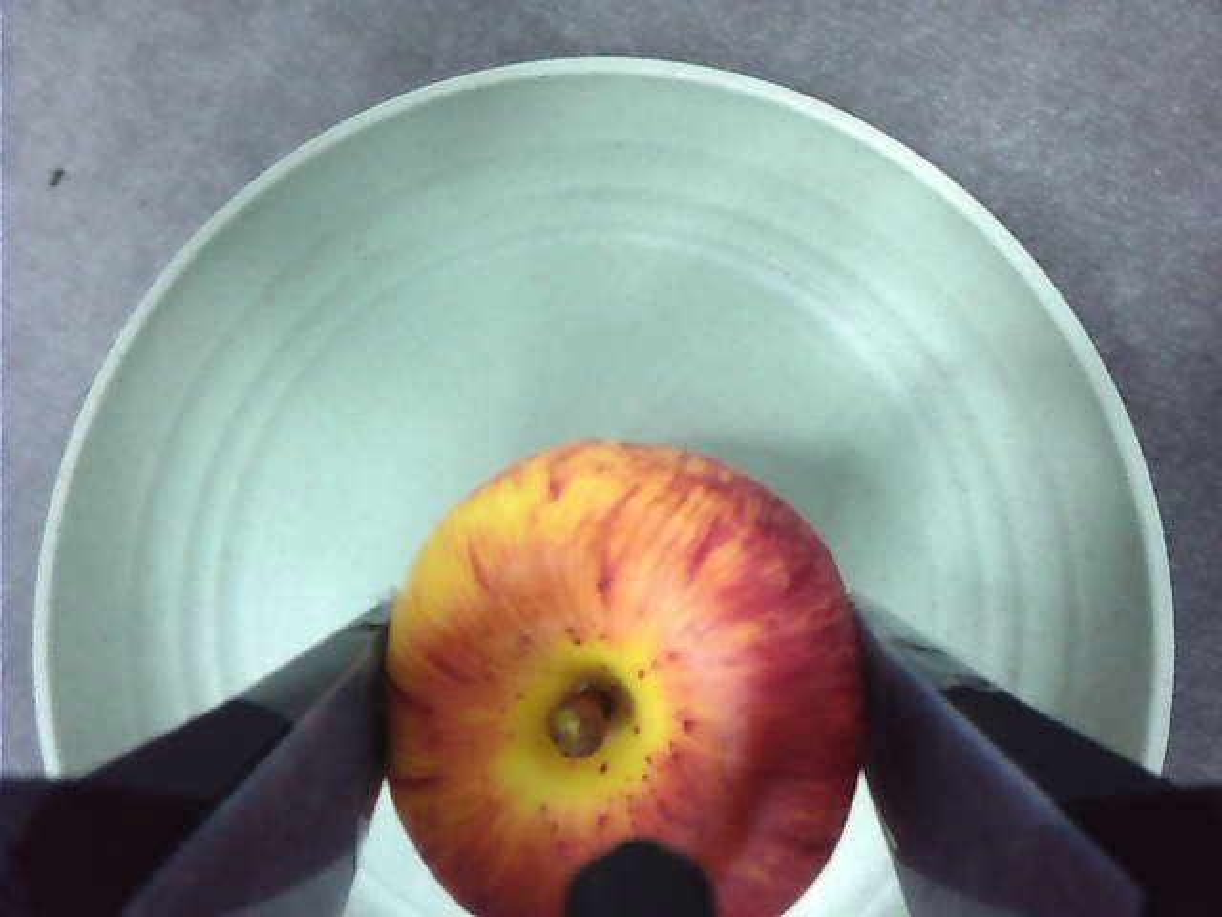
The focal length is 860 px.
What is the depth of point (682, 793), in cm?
10.1
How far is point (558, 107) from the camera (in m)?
0.167
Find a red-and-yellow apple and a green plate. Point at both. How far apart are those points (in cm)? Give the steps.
Red-and-yellow apple: at (621, 652), depth ≈ 10.5 cm
Green plate: at (575, 251), depth ≈ 18.3 cm
Difference in the image plane ≈ 6.8 cm
Depth difference = 18.3 − 10.5 = 7.8 cm
Distance = √(difference in the image plane² + depth difference²) = √(6.8² + 7.8²) = 10.3 cm
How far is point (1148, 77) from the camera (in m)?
0.172
